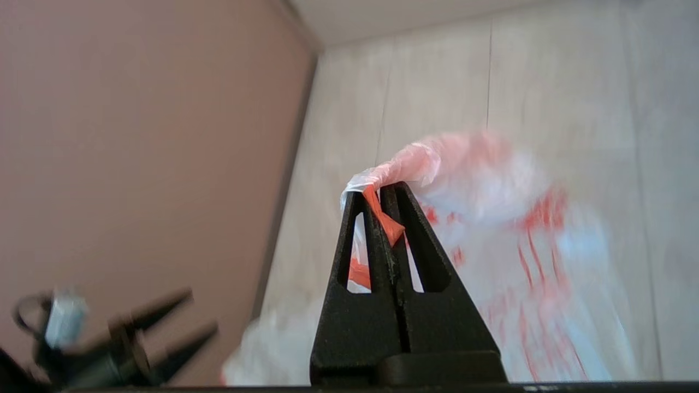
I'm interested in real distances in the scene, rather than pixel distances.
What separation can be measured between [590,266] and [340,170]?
66.6 cm

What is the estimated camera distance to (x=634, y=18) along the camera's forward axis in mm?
815

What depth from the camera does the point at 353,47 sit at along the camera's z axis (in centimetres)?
119.3

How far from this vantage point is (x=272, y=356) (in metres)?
0.672

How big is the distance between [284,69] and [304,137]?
22.0 cm

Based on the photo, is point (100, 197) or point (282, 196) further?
point (282, 196)

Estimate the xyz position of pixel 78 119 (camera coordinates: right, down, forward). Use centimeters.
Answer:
(-48.3, -14.2, 62.1)

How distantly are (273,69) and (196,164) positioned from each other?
0.410m

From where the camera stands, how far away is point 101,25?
25.77 inches

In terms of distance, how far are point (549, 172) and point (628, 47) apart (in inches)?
13.75

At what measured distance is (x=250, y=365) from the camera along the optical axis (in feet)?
2.192

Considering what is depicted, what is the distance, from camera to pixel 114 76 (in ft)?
2.207

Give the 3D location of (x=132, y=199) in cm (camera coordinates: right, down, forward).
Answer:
(-43.7, 0.2, 70.3)

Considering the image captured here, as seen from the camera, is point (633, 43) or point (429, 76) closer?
point (633, 43)

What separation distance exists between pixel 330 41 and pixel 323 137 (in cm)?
34.9

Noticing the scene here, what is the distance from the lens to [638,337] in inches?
24.61

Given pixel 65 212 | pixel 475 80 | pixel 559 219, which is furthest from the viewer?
pixel 475 80

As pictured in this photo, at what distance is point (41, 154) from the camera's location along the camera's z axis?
574 mm

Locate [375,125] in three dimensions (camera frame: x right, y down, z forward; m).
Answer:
(0.078, -0.218, 1.053)

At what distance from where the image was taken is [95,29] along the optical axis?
25.40 inches

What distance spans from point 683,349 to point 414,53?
928mm

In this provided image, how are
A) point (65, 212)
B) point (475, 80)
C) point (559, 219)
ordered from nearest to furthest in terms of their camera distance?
point (65, 212) < point (559, 219) < point (475, 80)

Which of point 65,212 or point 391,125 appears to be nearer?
point 65,212
